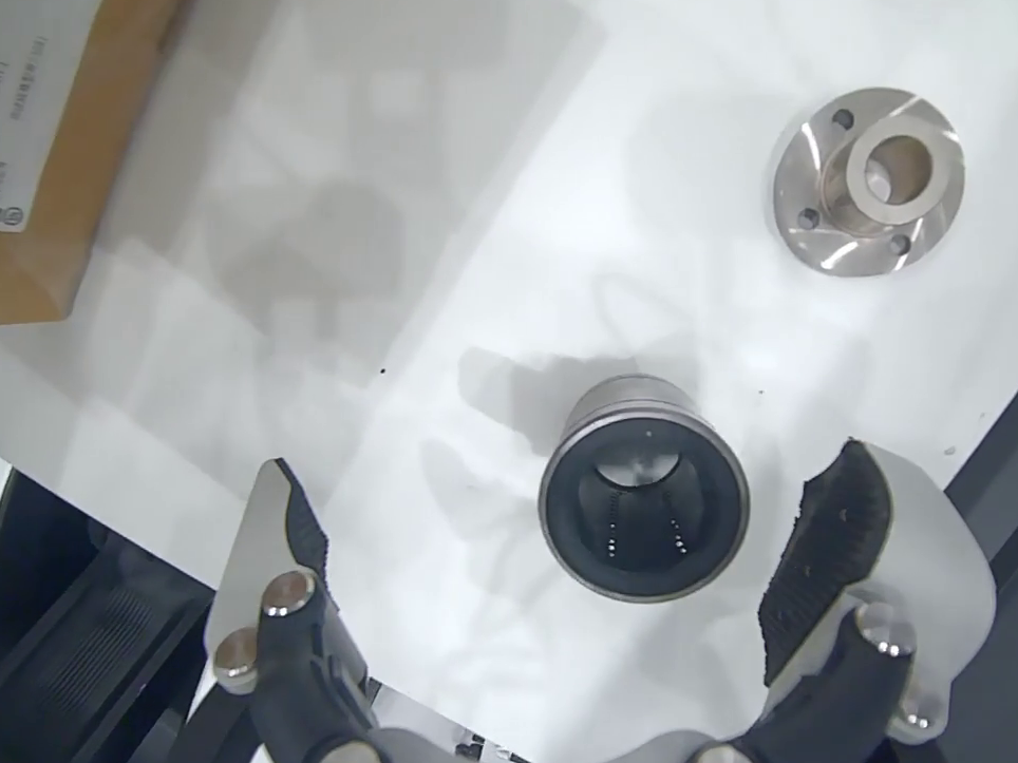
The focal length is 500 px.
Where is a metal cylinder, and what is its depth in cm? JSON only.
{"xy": [860, 165], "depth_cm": 13.4}
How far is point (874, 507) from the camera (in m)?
0.082
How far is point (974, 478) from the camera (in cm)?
73.9
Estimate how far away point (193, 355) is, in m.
0.208
